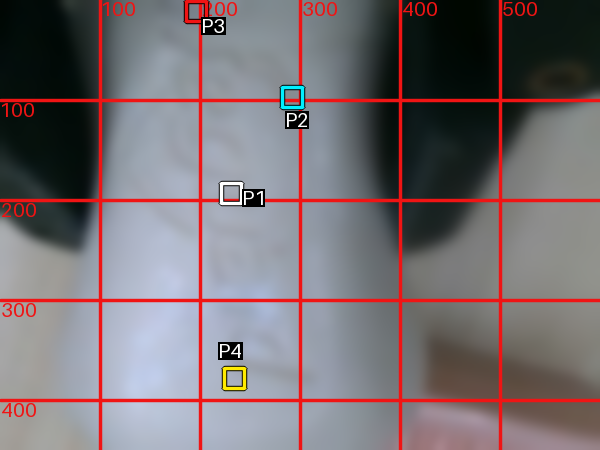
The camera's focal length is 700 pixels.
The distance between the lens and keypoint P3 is 7 cm.
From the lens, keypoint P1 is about 7 cm away.
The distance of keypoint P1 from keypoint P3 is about 2 cm.
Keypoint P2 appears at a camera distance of 7 cm.
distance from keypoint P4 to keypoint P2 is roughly 3 cm
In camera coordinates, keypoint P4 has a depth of 8 cm.
